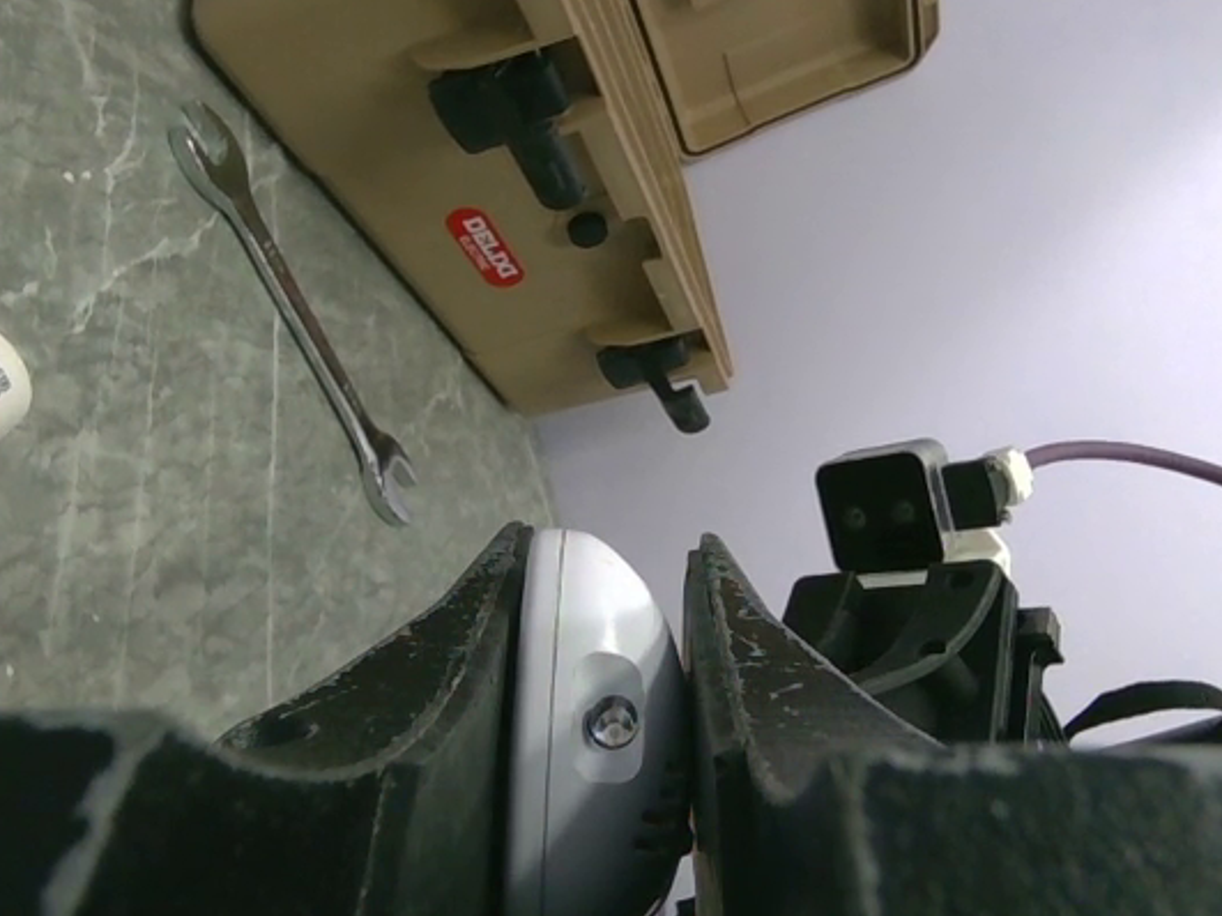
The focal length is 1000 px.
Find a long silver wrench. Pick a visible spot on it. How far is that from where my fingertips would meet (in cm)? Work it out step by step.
Where the fingertips would meet: pixel (621, 549), depth: about 14.9 cm
Long silver wrench: pixel (208, 150), depth: about 44.0 cm
Forward = object depth - fingertip depth = 44.0 - 14.9 = 29.1 cm
Right of the fingertips: about -19.6 cm
Down from the fingertips: about -14.3 cm
Straight-line distance = sqrt(forward^2 + right^2 + down^2) = sqrt(29.1^2 + (-19.6)^2 + (-14.3)^2) = 37.9 cm
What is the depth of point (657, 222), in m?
0.57
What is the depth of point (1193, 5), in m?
0.82
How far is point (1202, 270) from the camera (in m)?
0.81
